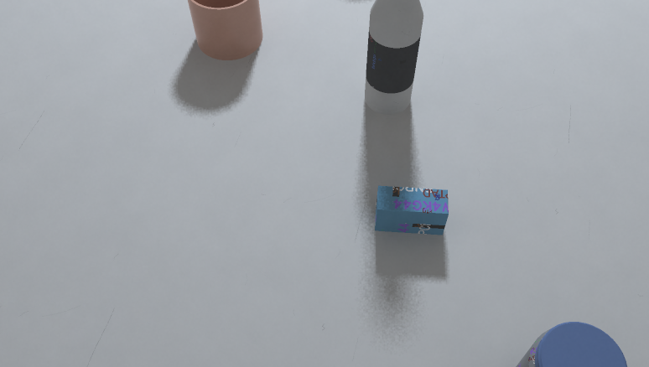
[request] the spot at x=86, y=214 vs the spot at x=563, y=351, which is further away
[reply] The spot at x=86, y=214
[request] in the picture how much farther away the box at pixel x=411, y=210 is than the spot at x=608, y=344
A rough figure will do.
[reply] ~143 mm
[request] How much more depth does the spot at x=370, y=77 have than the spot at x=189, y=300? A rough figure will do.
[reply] ~106 mm
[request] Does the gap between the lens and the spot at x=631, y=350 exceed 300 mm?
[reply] Yes
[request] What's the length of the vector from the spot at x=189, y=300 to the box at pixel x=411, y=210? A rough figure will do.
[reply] ~252 mm
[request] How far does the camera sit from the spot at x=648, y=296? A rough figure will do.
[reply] ~669 mm
